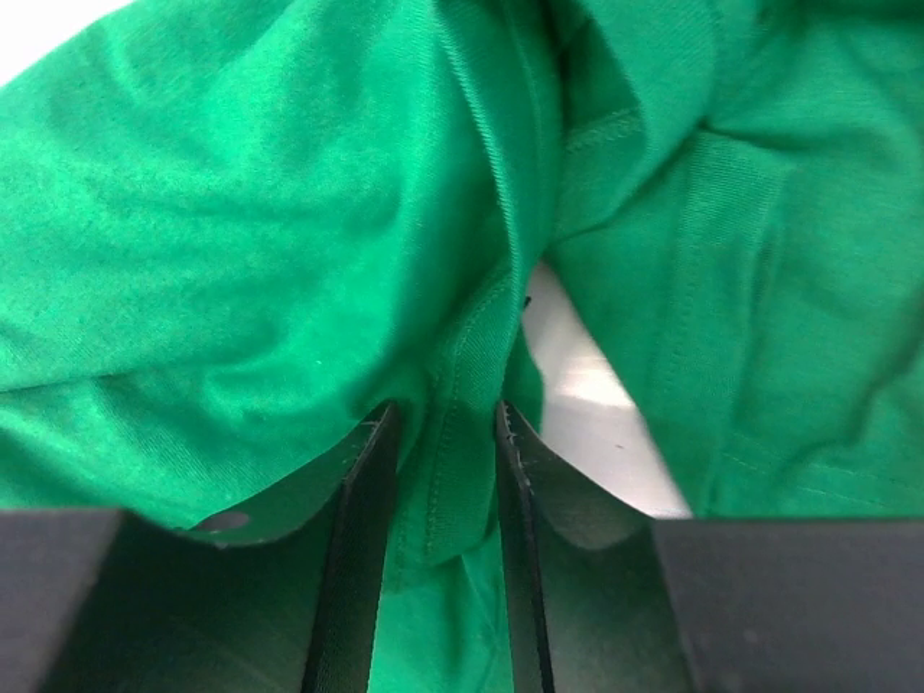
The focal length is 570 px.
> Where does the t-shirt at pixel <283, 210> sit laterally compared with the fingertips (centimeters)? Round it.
3 centimeters to the left
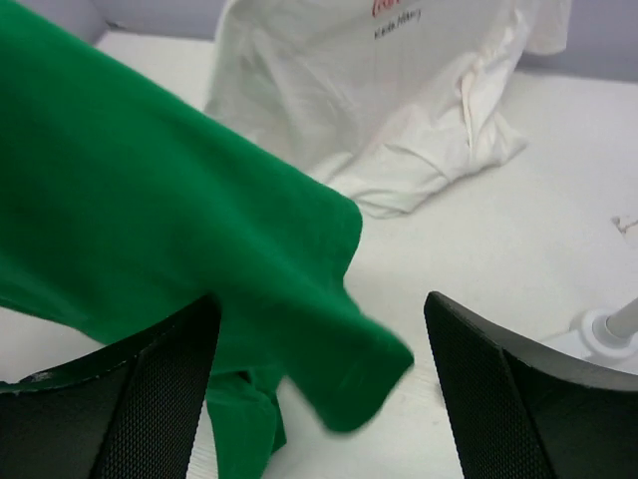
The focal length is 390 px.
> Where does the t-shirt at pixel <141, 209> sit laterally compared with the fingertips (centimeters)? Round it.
6 centimeters to the left
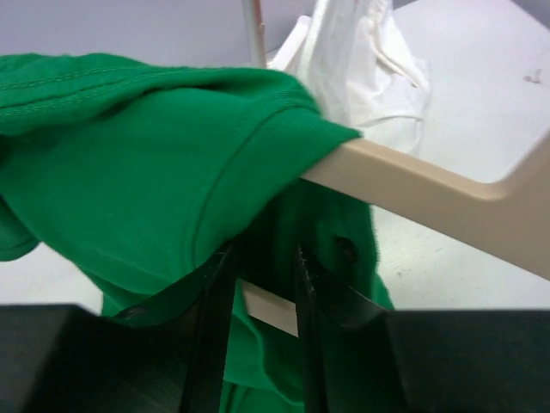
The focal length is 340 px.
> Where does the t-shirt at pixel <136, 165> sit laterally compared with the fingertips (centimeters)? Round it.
5 centimeters to the left
